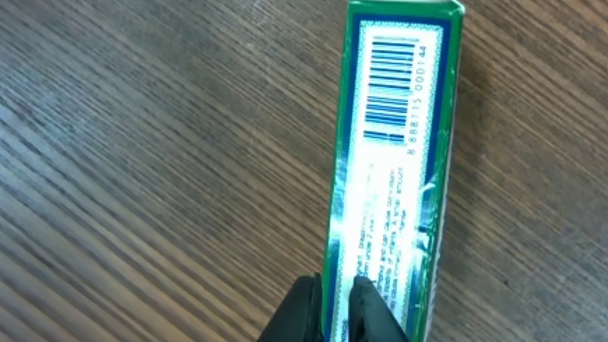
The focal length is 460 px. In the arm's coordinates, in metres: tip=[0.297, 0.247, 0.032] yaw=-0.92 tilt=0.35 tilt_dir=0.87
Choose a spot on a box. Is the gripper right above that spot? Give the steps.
Box: pixel (404, 18)
Spot straight below the gripper: (345, 233)
Gap right in the image: about 0.014 m
Gap up in the image: about 0.058 m
Image right, in the arm's axes = (cos(yaw), sin(yaw)) = (cos(-0.92), sin(-0.92)) = (0.606, -0.796)
Image up, in the arm's axes = (-sin(yaw), cos(yaw)) = (0.796, 0.606)
Move = gap right * image right + gap up * image up = 0.014 * (0.606, -0.796) + 0.058 * (0.796, 0.606) = (0.055, 0.024) m
Goal = tip + move = (0.297, 0.247) + (0.055, 0.024) = (0.352, 0.271) m
Distance to move = sqrt(0.055^2 + 0.024^2) = 0.060 m
Lined up (within 0.02 m)? 0.060 >= 0.02, so no
